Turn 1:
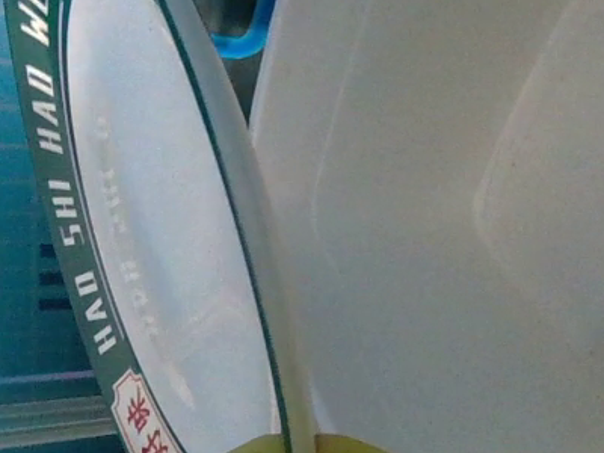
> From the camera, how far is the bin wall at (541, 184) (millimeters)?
roughly 383 millimeters
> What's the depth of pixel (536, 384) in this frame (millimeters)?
roughly 338 millimeters
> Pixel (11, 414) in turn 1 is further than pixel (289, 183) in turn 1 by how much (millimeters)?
roughly 352 millimeters
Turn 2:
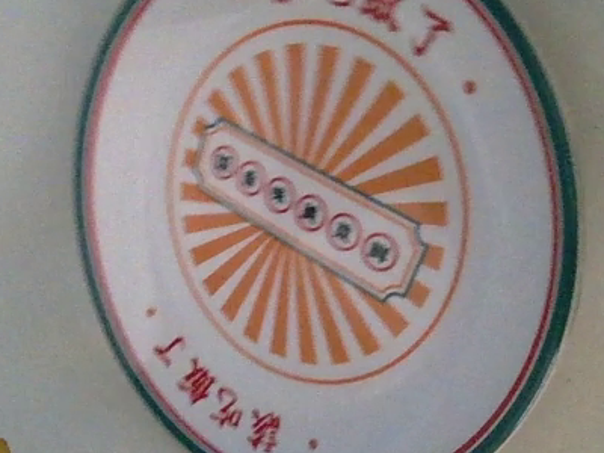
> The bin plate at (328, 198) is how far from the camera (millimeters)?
roughly 181 millimeters
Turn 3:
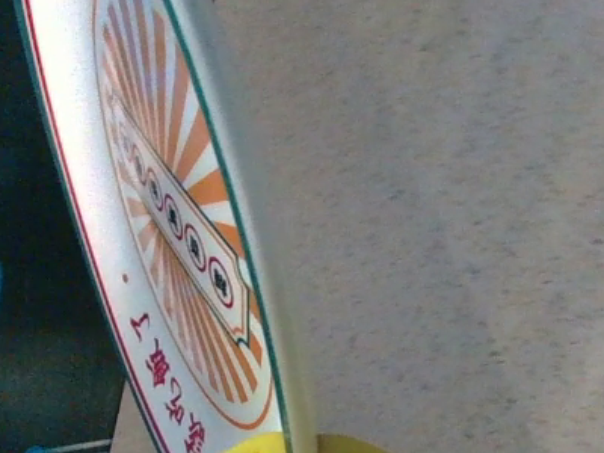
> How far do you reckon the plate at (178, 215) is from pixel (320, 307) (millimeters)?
roughly 272 millimeters
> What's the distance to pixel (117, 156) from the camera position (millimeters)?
roughly 169 millimeters
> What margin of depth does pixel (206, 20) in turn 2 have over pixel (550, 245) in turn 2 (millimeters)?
roughly 41 millimeters
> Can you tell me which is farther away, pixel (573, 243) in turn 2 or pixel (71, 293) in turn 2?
pixel (71, 293) in turn 2
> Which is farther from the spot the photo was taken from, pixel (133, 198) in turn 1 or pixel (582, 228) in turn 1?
pixel (582, 228) in turn 1
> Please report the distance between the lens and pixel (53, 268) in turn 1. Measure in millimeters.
roughly 568 millimeters
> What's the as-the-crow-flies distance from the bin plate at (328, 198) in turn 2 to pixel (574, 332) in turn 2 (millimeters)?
roughly 79 millimeters
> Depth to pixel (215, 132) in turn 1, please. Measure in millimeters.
roughly 69 millimeters
